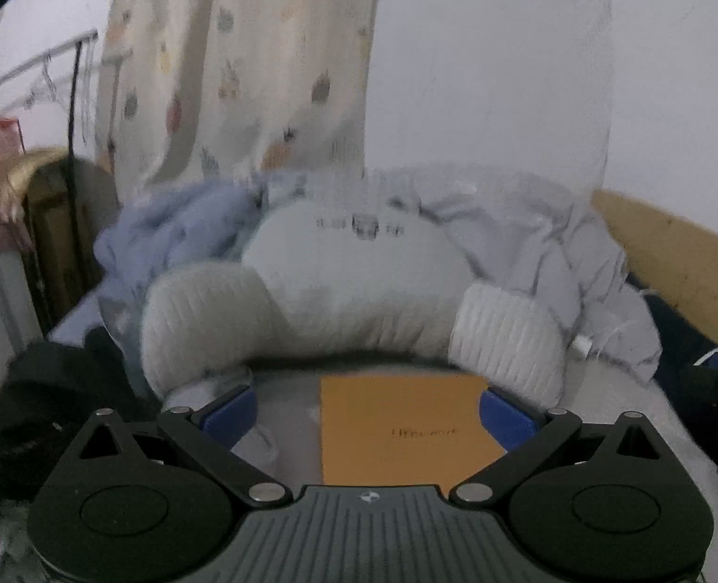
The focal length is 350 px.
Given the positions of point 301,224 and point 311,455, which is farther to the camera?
point 301,224

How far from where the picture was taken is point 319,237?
1.895 ft

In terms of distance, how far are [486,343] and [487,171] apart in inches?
26.68

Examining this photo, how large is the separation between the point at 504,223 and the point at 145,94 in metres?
1.259

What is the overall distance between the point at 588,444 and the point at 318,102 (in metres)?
1.196

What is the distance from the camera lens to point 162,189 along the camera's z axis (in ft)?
3.398

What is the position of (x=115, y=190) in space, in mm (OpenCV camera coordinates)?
(-939, -401, 1072)

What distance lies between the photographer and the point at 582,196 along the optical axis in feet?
3.950

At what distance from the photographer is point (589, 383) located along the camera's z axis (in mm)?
617

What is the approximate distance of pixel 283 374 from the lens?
592mm

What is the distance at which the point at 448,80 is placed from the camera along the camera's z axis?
1.031m

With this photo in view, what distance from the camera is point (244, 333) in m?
0.475

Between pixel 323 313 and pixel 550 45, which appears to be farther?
pixel 550 45

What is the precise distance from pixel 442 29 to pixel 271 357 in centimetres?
118.0

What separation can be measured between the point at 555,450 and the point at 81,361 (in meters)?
0.557

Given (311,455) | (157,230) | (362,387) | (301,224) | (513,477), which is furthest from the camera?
(157,230)

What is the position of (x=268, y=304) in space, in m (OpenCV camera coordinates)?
(-0.136, 0.019, 0.516)

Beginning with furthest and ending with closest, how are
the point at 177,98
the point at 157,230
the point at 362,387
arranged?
the point at 177,98 → the point at 157,230 → the point at 362,387

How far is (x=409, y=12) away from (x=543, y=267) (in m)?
0.967

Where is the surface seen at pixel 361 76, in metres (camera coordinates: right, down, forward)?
(0.001, -0.727, 1.019)

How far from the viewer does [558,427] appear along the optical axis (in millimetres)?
80

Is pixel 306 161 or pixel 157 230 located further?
pixel 306 161

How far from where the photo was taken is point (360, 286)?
21.67 inches
